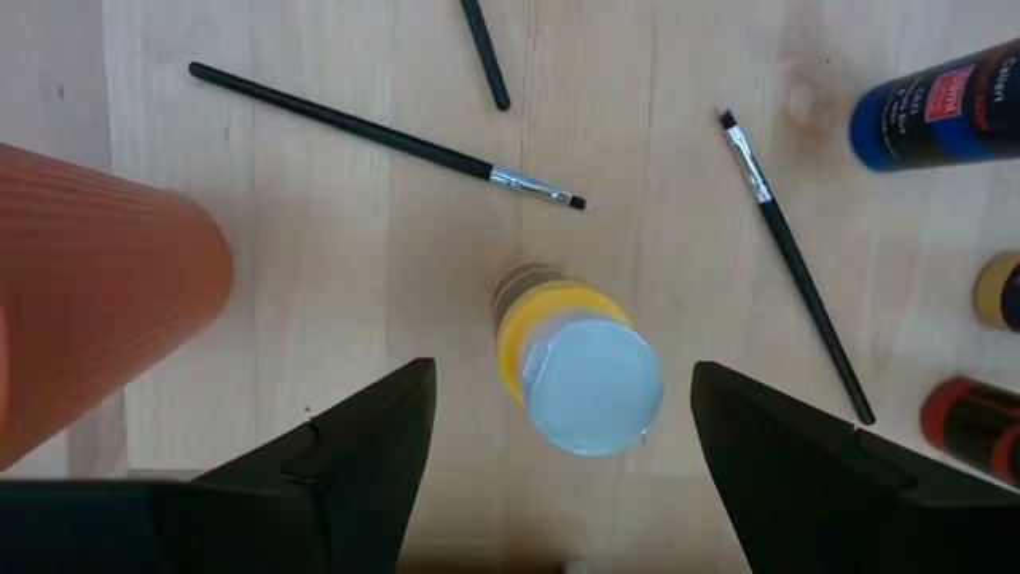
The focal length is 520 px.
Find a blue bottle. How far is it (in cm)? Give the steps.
Location: (936, 118)
Edges: (932, 67), (943, 164)
Apparent size = √((943 - 932)² + (164 - 67)²) = 98 px
True size ≈ 3.1 cm
Depth = focal length · true size / apparent size = 520 · 3.1 / 98 = 16.4 cm
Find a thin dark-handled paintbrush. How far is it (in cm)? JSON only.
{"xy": [738, 141], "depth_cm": 19.0}
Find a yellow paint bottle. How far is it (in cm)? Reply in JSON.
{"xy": [579, 364], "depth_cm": 9.7}
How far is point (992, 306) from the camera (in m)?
0.20
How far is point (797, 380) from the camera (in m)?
0.21
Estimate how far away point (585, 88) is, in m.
0.19
